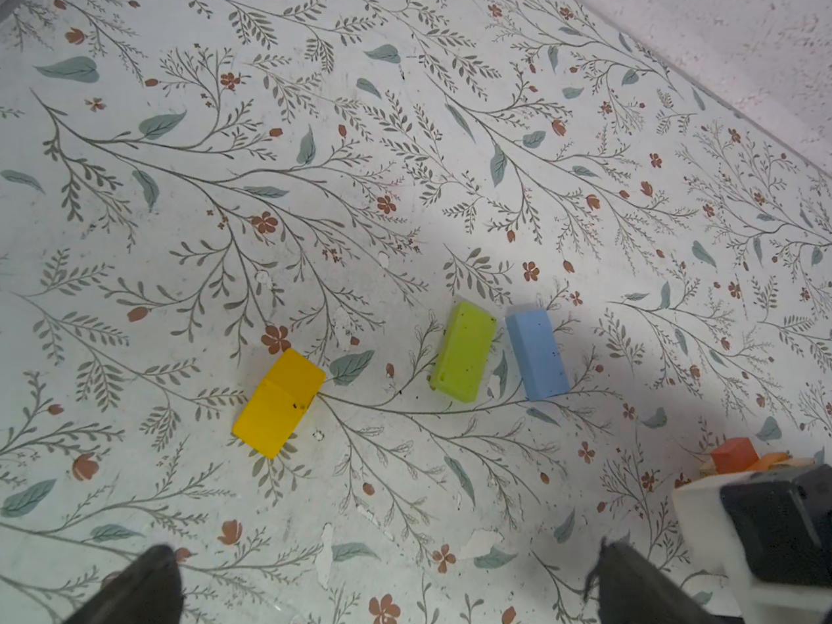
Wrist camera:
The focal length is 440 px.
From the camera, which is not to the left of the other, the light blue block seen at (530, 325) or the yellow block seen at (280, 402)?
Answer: the light blue block
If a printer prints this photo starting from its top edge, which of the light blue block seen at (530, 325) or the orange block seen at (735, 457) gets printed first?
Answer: the light blue block
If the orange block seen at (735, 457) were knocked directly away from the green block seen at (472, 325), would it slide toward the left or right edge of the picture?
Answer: right
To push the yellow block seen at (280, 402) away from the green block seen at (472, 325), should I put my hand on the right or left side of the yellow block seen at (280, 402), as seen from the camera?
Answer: right
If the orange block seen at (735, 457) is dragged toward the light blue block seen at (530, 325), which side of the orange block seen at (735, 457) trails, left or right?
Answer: right
